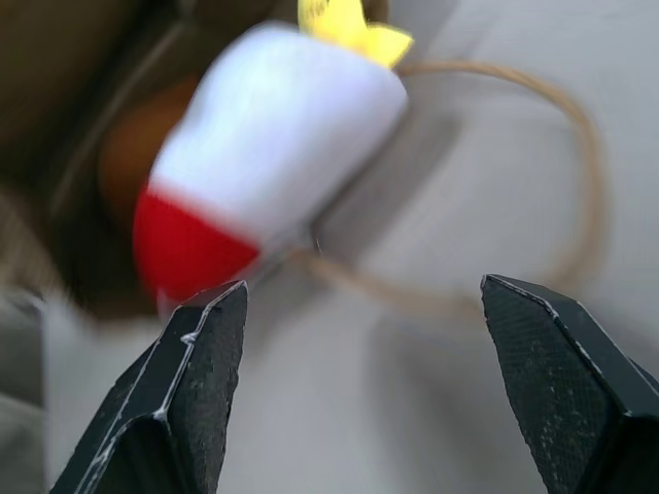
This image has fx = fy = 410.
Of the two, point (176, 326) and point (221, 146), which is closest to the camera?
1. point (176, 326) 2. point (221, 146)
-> 1
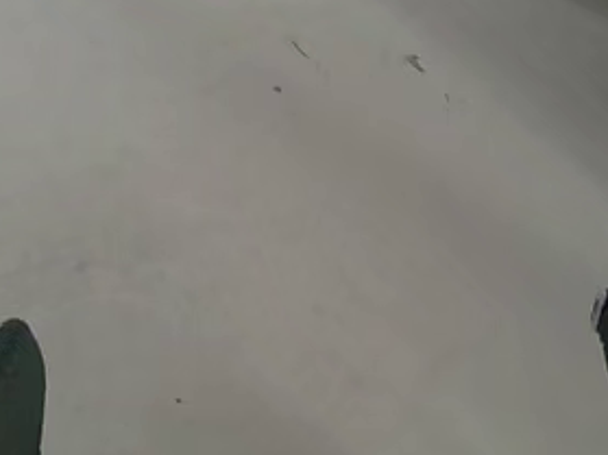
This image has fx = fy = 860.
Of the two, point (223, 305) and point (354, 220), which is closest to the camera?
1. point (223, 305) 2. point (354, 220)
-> 1
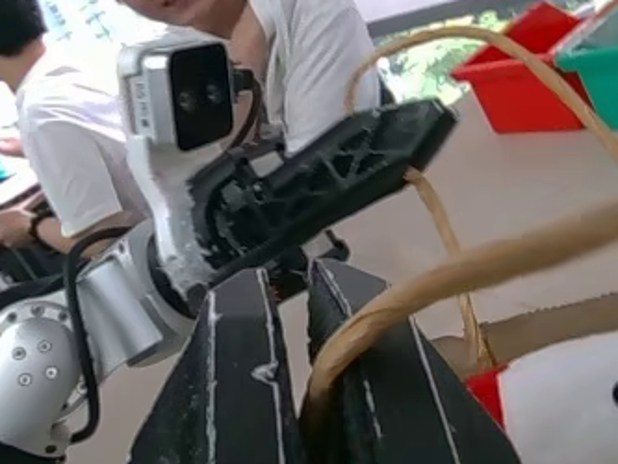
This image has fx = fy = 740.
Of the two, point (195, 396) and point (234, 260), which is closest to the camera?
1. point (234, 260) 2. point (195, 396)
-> 2
